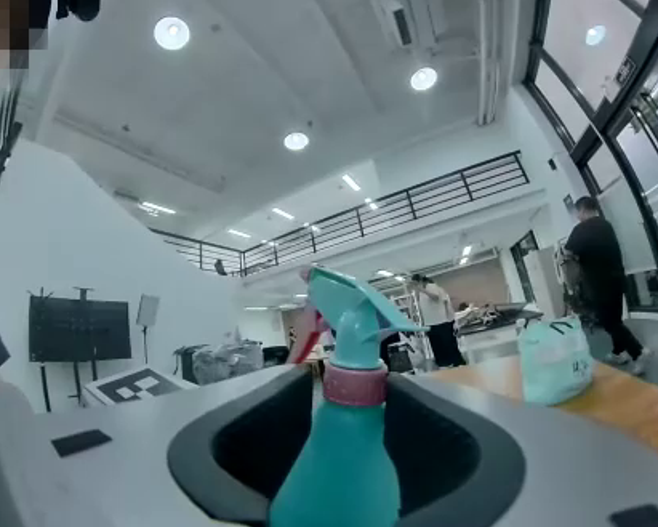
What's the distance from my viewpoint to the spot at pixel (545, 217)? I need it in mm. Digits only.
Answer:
3377
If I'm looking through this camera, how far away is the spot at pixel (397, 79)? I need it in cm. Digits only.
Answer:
333.3
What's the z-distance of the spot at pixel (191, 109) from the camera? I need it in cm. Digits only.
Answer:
330.2
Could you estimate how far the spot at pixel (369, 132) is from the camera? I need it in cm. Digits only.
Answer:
435.0
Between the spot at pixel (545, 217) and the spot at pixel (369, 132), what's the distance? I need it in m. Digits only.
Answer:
3.743
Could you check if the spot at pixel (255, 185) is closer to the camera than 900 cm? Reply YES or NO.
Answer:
YES
